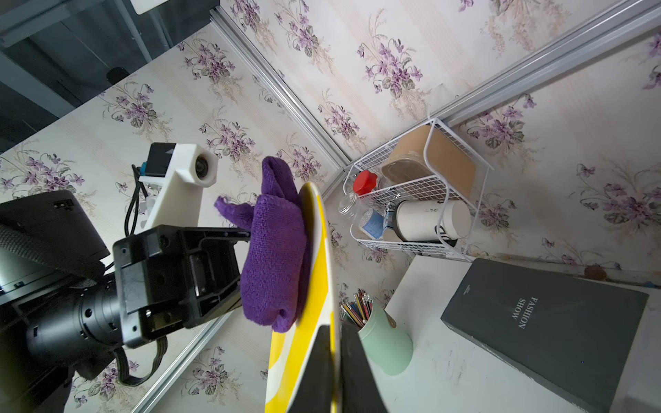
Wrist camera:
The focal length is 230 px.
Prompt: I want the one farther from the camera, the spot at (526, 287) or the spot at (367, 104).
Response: spot at (367, 104)

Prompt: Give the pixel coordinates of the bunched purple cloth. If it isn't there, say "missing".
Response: (276, 257)

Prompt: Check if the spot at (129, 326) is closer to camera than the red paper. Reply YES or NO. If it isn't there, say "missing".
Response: missing

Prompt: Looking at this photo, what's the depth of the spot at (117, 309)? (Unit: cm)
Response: 16.0

